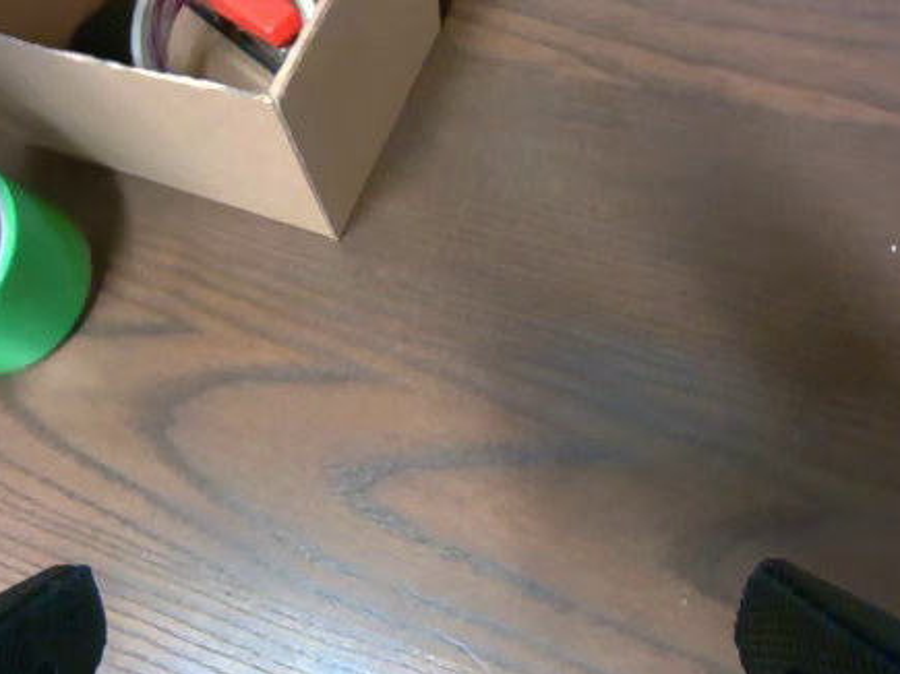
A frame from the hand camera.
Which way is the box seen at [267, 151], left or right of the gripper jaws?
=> I'm going with left.
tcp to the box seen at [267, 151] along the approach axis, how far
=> About 199 mm, forward only.
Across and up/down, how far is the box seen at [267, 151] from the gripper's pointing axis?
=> It's 59 mm to the left and 40 mm up.
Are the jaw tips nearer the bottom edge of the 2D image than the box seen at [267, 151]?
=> Yes.
